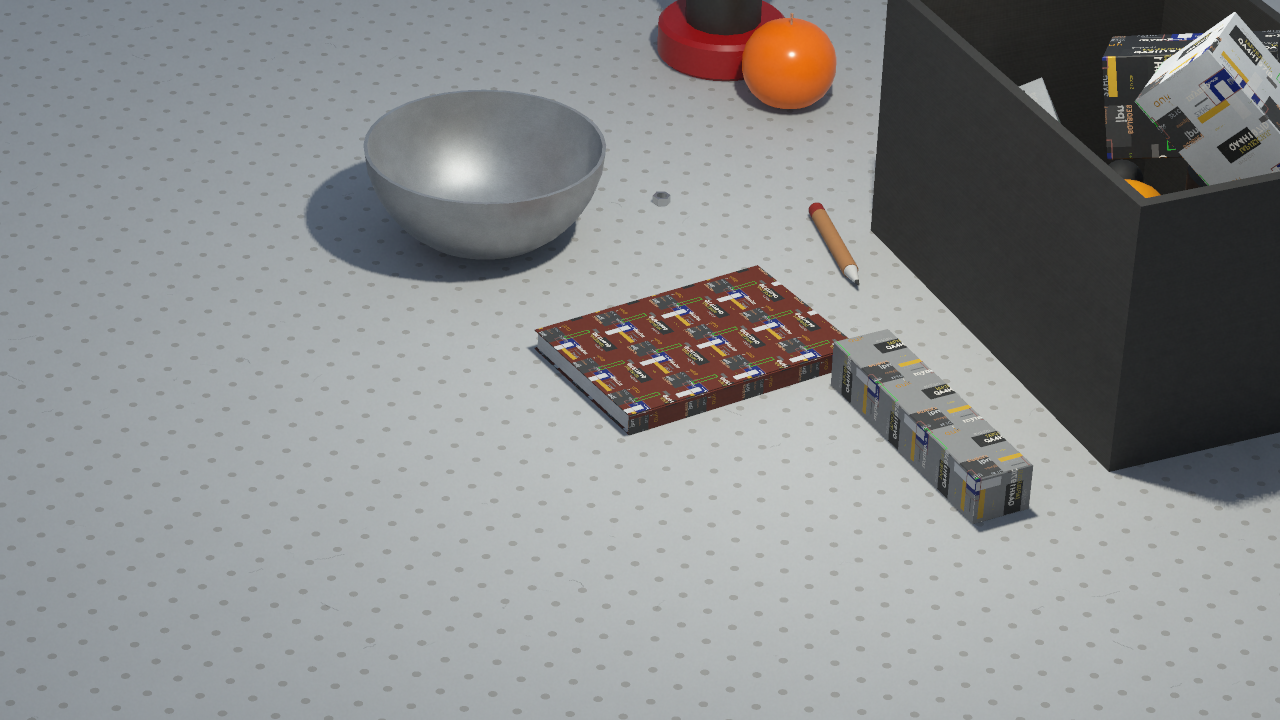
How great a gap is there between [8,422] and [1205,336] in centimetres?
86.9

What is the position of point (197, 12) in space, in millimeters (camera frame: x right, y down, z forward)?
(-400, -314, 3033)

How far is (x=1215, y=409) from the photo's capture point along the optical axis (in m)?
2.44

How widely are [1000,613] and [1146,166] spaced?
0.64 m

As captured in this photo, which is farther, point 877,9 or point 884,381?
point 877,9

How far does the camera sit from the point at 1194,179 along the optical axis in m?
2.49

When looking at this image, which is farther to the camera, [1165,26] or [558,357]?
[1165,26]

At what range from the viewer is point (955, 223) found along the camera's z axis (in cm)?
258.4

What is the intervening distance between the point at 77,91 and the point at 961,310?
32.05 inches

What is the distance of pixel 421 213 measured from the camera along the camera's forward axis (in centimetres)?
260.1

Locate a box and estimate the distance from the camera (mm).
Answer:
[1219, 103], 2395 mm

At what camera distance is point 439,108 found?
2.74 m

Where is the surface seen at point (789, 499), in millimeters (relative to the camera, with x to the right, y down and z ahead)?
(106, 99, 2391)

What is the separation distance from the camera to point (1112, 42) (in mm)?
2552

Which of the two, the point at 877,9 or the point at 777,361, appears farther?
the point at 877,9

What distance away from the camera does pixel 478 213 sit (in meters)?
2.59

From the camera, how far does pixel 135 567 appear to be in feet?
7.54

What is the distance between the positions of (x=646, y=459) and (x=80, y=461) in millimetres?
407
